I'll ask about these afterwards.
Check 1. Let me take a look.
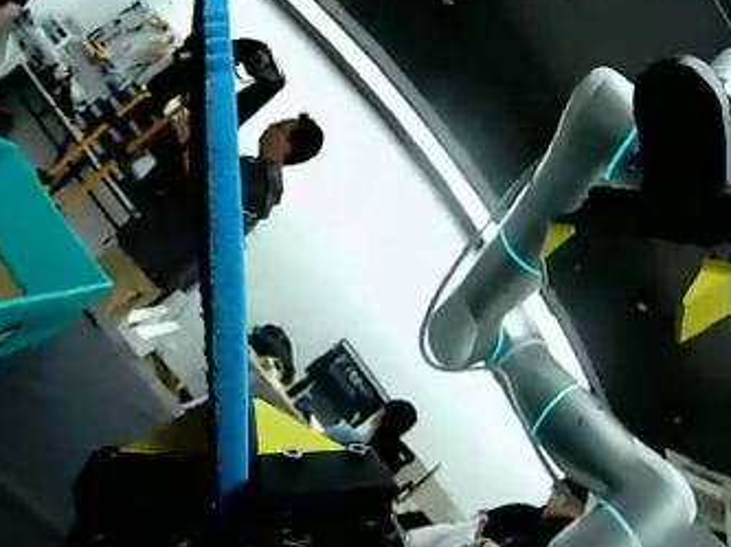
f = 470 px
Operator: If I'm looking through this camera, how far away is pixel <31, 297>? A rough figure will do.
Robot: 0.4m.
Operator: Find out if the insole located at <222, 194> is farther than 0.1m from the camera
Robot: No.
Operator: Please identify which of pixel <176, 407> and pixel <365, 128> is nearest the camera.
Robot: Pixel <176, 407>.
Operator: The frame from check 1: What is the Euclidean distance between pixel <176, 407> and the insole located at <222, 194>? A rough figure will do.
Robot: 1.0m.
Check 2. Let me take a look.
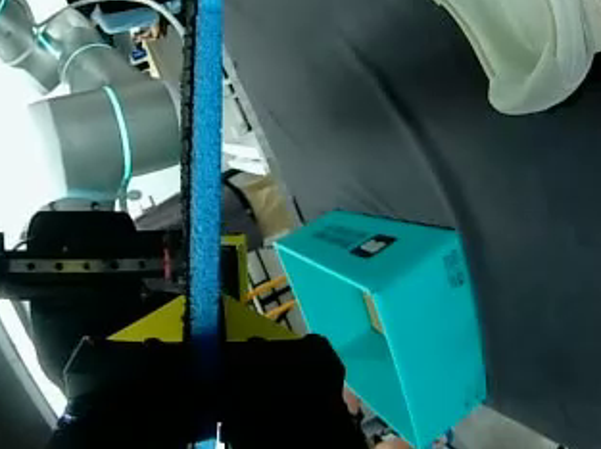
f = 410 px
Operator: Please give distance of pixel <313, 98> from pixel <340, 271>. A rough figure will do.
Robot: 0.3m.
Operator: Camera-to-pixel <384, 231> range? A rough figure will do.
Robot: 0.6m.
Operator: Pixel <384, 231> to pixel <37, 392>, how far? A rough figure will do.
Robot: 3.2m.
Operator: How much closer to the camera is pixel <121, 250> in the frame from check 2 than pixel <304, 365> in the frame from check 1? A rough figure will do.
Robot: 3.1m.
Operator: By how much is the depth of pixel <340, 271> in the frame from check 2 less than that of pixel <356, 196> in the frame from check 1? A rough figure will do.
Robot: 2.8m.
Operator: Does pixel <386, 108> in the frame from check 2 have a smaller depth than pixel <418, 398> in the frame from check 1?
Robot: Yes.
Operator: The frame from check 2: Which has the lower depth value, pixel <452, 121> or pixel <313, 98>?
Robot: Pixel <452, 121>.
